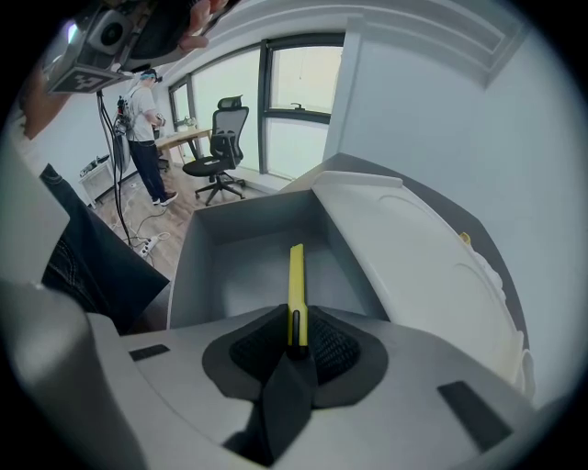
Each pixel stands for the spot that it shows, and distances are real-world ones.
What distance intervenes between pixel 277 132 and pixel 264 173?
0.66 m

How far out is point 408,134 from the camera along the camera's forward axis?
75.4 centimetres

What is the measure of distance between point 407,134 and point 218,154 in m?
2.03

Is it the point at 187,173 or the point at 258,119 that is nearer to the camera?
the point at 187,173

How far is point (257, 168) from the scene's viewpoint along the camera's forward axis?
81.76 inches

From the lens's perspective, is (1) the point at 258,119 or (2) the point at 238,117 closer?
(2) the point at 238,117

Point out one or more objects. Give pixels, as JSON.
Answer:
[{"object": "yellow utility knife", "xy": [296, 275]}]

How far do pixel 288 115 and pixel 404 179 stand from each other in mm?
1586

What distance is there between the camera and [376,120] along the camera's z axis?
82.3 centimetres

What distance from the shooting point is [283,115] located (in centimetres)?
136.3

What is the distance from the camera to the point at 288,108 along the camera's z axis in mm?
1299

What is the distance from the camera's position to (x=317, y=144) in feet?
4.83

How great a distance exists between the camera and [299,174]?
73.22 inches

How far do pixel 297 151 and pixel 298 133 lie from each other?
224mm

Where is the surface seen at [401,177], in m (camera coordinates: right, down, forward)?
(0.452, -0.261, 0.487)

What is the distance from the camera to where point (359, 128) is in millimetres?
932

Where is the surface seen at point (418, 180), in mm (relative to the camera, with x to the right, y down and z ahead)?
(1046, -497, 918)

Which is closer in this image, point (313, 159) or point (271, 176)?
point (313, 159)
